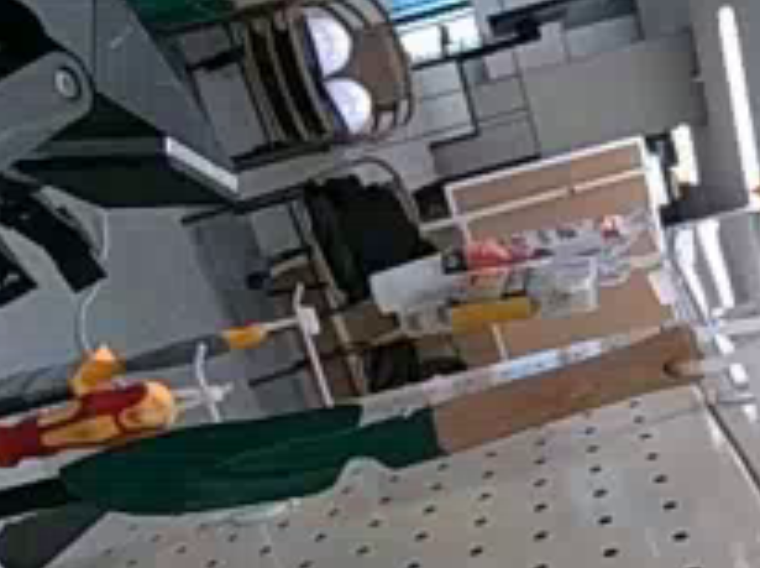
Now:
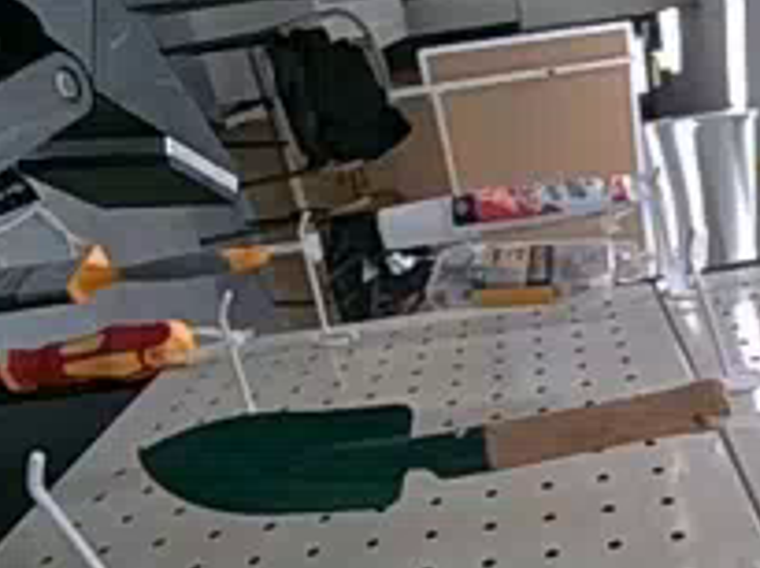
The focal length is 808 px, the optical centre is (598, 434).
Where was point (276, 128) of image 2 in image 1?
[316, 271]
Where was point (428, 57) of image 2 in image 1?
[454, 191]
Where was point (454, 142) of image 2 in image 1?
hidden
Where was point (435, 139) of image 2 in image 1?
hidden
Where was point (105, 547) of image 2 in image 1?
out of view
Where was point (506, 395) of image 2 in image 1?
hidden
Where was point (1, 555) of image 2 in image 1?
out of view
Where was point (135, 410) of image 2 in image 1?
hidden
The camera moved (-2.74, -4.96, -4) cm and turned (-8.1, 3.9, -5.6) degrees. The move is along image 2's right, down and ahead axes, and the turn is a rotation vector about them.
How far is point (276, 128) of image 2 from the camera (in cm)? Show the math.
In image 1: (316, 271)
Lens distortion: small
Without the rotation = (316, 271) rotated by (8.1, -3.9, 5.6) degrees = (263, 110)
Shift in y = 110 - 128 = -18 px
Pixels from centre = 110 - 434 = -324 px
Depth = (focal length * move down - pixels from centre * move ahead) / shift = (808 * (-4.96) - (-324) * (-4)) / (-18) = (-4007.68 - 1296) / (-18) = -5303.68 / (-18) = 294.6 cm
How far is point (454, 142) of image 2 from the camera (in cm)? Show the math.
In image 1: hidden, so can't triangulate
Estimated depth: about 340.2 cm
